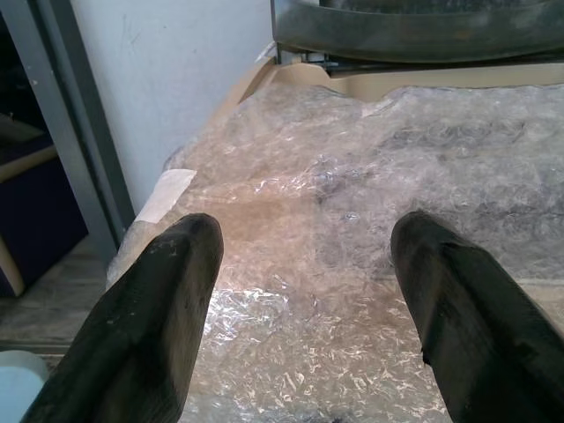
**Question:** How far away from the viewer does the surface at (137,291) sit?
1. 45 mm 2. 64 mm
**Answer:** 2

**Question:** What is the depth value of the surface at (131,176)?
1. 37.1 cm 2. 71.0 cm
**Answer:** 2

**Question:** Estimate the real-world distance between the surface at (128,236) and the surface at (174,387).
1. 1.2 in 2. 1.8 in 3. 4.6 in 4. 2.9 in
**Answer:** 3

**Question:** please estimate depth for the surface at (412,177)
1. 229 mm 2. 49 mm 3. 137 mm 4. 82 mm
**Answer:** 3

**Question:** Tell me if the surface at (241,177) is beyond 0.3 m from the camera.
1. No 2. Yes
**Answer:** 1

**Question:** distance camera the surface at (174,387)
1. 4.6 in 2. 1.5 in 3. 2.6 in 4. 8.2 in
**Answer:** 3

